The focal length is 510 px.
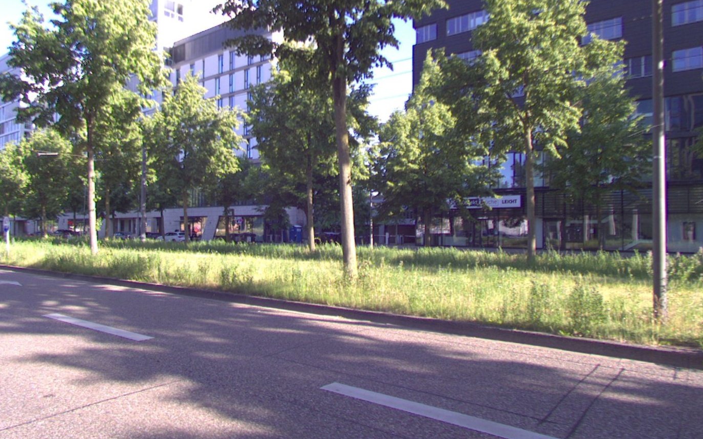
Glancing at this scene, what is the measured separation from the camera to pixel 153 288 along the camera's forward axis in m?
11.7

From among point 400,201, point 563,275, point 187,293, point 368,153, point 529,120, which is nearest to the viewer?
point 187,293

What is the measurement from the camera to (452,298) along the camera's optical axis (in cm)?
874

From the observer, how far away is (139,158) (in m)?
35.6

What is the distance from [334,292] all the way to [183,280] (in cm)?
405

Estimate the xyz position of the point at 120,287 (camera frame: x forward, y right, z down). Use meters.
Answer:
(12.09, -5.68, 1.64)

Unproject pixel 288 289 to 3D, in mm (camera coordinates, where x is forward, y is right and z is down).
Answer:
(10136, -1277, 1356)

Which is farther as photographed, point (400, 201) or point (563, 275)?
point (400, 201)

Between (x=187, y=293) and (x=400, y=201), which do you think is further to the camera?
(x=400, y=201)

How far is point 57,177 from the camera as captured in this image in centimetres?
4097

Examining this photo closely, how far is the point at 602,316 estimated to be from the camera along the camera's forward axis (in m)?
6.53

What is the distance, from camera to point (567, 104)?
17854 millimetres

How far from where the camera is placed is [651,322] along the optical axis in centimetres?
712

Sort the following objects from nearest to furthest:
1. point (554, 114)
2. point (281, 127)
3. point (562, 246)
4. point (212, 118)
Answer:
point (554, 114) → point (281, 127) → point (212, 118) → point (562, 246)

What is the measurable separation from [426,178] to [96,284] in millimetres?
23737

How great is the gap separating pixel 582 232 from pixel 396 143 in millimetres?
18164

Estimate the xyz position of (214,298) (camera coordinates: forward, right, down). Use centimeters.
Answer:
(1015, -279, 156)

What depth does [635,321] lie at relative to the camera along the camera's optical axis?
6685 millimetres

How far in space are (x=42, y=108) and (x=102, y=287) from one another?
6.29 m

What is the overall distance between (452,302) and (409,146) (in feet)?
77.8

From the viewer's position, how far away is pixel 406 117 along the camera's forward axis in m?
33.9

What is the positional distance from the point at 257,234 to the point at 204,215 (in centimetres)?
1011

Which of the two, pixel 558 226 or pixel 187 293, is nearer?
pixel 187 293
